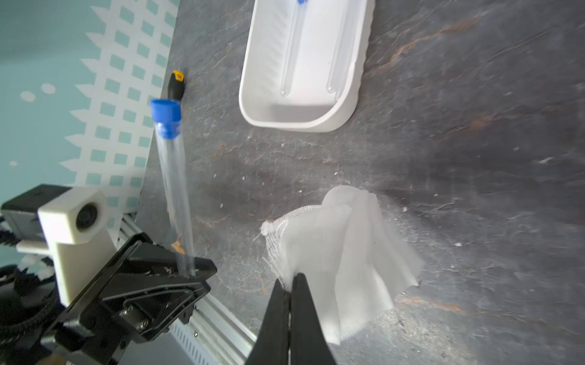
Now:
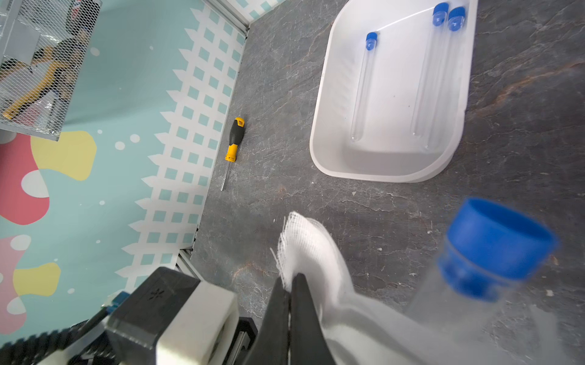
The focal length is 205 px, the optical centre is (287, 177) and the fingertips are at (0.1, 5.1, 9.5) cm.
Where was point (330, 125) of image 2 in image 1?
[260, 79]
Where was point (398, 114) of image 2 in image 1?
[320, 70]
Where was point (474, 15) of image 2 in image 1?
out of view
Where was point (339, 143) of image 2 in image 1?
[269, 97]
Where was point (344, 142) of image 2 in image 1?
[274, 96]
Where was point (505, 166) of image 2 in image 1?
[390, 115]
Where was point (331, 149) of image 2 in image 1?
[260, 102]
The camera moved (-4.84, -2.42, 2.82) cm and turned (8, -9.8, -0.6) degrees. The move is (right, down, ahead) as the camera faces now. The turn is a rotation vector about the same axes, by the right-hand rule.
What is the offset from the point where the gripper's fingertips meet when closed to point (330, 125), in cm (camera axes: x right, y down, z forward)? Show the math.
Same point in image 1: (260, 79)
Lens distortion: small
With the camera's turn undone = (260, 79) rotated by (-8, 9.8, 0.6) degrees = (297, 113)
Shift in x = 297 - 330 = -33 px
Pixels from centre = 297 - 287 = 10 px
Depth = (focal length * move right - pixels from centre * move ahead) / shift = (205 * (-4.84) - 10 * 2.82) / (-33) = (-992.2 - 28.2) / (-33) = -1020.4 / (-33) = 30.9 cm
Right of the camera: about 6.5 cm
Down from the camera: about -7.3 cm
From the fingertips = (right, down, depth) - fingertips = (6.5, -7.3, 30.9) - (0.1, 5.1, 9.5) = (6.4, -12.4, 21.4) cm
Between the fingers? no
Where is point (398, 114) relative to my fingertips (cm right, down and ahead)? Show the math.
Same point in image 1: (320, 70)
Lens distortion: small
With the camera's turn undone = (320, 70) rotated by (-8, 9.8, 0.6) degrees = (355, 101)
Shift in x = 355 - 398 = -43 px
Pixels from centre = 355 - 287 = 68 px
Depth = (focal length * move right - pixels from centre * move ahead) / shift = (205 * (-4.84) - 68 * 2.82) / (-43) = (-992.2 - 191.76) / (-43) = -1183.96 / (-43) = 27.5 cm
Right of the camera: about 14.9 cm
Down from the camera: about -7.8 cm
From the fingertips = (right, down, depth) - fingertips = (14.9, -7.8, 27.5) - (0.1, 5.1, 9.5) = (14.8, -12.9, 18.0) cm
Between the fingers? no
